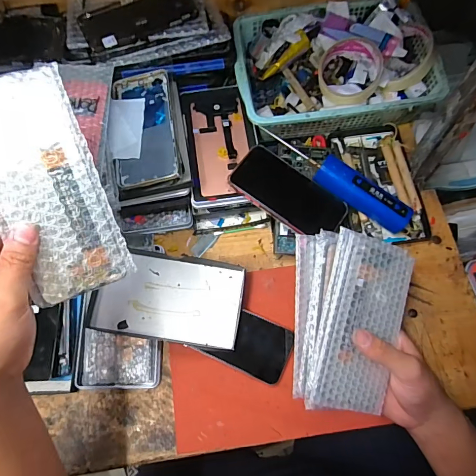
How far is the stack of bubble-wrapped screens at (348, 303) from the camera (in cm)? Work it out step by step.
Edge pixels: (354, 231), (350, 411)
Real size across the view ≈ 19.2 cm
Size in the image = √((354 - 350)² + (411 - 231)²) = 180 px
Focal length ≈ 360 px
Depth = focal length · real size / size in the image = 360 · 19.2 / 180 = 38.4 cm
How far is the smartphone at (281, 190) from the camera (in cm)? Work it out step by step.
Edge pixels: (240, 162), (338, 230)
Real size across the view ≈ 15.6 cm
Size in the image = √((338 - 240)² + (230 - 162)²) = 119 px
Depth = focal length · real size / size in the image = 360 · 15.6 / 119 = 47.2 cm
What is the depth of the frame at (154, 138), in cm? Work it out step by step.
Edge pixels: (135, 75), (151, 186)
Real size across the view ≈ 14.1 cm
Size in the image = √((151 - 135)² + (186 - 75)²) = 112 px
Depth = focal length · real size / size in the image = 360 · 14.1 / 112 = 45.3 cm
